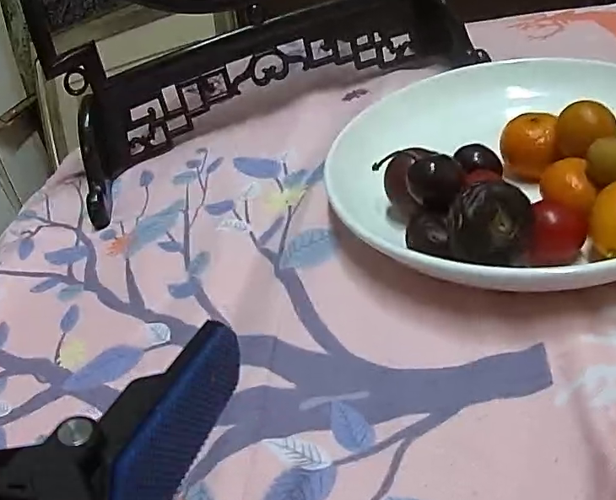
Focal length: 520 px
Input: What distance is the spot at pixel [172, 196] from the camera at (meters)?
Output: 0.415 meters.
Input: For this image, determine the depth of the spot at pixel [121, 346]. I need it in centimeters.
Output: 28.9 centimeters.
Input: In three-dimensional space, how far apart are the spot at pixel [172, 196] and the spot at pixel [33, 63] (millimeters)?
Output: 1194 millimeters.
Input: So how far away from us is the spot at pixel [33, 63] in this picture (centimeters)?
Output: 127.2 centimeters.
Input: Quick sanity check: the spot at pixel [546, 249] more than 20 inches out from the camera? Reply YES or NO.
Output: NO.
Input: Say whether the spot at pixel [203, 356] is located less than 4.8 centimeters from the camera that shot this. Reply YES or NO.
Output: NO.
